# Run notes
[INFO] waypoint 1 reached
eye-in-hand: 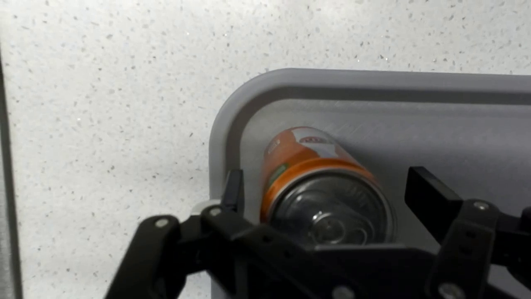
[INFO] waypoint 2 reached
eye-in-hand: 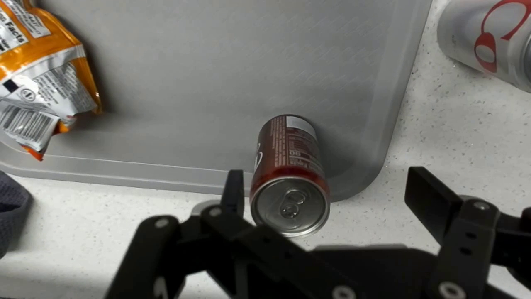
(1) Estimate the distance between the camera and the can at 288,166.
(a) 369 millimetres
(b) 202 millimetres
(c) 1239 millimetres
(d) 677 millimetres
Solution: (b)
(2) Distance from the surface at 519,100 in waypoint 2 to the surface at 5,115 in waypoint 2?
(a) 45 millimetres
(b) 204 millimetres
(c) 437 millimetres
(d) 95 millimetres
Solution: (c)
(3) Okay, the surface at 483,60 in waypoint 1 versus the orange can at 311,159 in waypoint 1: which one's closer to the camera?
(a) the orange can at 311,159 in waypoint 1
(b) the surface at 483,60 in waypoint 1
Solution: (a)
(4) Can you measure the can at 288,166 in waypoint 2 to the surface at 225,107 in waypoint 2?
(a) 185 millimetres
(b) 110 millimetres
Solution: (b)
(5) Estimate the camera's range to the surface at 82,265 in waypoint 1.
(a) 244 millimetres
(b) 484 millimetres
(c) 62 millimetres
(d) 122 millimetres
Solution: (a)
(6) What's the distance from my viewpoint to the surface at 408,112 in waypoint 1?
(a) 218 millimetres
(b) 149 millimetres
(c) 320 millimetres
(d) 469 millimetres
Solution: (a)
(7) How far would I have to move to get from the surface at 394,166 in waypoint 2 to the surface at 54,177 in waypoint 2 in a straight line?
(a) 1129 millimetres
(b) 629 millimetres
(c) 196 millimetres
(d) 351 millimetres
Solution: (d)
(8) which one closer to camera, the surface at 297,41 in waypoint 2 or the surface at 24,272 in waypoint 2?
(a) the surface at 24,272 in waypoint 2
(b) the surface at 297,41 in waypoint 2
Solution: (b)
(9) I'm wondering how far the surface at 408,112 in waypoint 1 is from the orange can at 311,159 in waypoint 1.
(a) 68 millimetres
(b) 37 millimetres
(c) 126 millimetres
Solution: (c)
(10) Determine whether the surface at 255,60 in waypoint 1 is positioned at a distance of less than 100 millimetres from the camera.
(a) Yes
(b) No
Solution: (b)
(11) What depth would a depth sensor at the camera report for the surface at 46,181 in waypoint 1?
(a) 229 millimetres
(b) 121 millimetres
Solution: (a)
